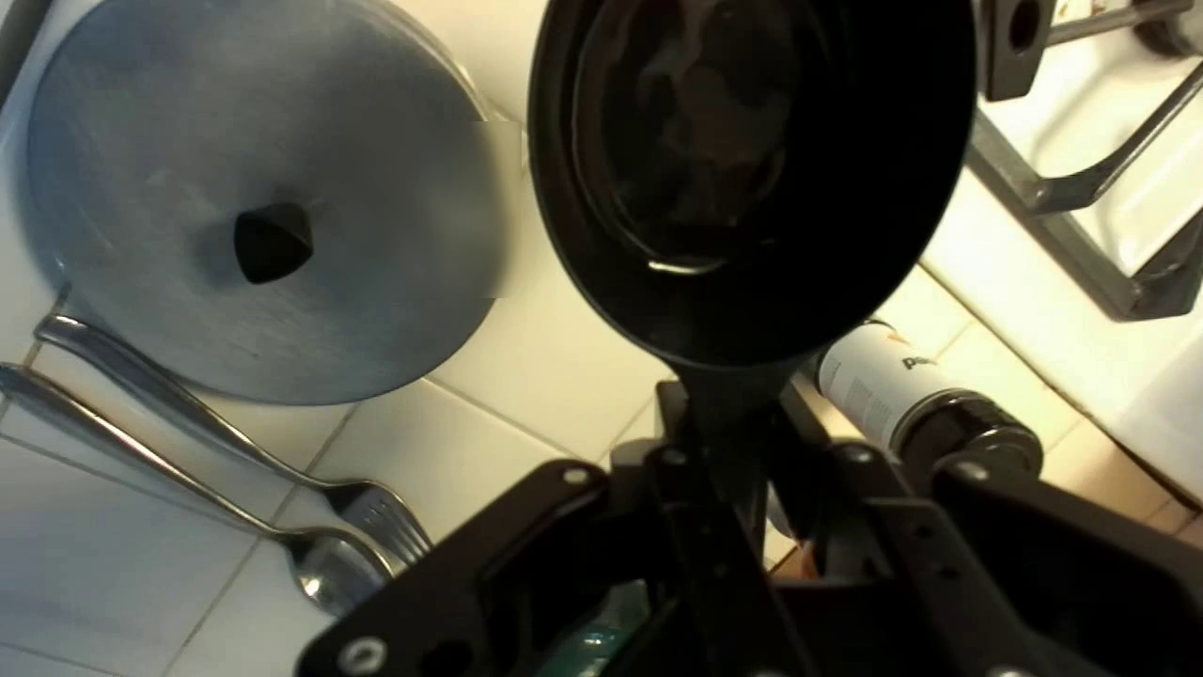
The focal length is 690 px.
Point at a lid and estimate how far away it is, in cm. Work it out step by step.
Position in the image: (273, 178)
Endpoints: (16, 203), (514, 203)
Size in the image = 514 - 16 = 498 px
Physical size: about 17.2 cm
Distance from the camera = focal length * physical size / size in the image = 690 * 17.2 / 498 = 23.8 cm
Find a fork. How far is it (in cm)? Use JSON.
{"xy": [211, 424], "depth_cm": 28.3}
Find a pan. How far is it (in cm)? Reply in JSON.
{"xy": [752, 300], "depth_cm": 16.7}
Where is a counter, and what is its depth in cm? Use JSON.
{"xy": [537, 376], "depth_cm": 31.0}
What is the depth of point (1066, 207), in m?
0.320
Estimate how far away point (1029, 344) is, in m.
0.369
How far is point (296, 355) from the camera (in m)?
0.258
